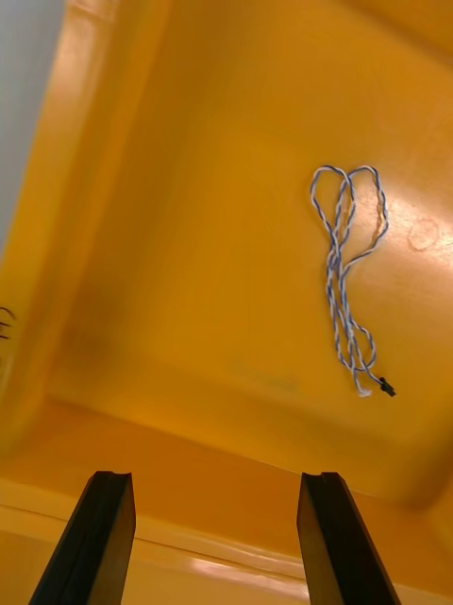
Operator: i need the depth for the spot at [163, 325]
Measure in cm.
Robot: 22.7
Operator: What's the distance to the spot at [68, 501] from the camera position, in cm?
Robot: 18.8
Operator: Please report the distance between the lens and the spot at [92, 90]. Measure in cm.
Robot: 13.7
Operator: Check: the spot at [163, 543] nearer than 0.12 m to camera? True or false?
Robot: false
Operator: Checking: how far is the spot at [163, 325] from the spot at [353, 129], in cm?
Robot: 15.3
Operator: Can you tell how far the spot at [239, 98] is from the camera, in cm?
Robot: 19.1
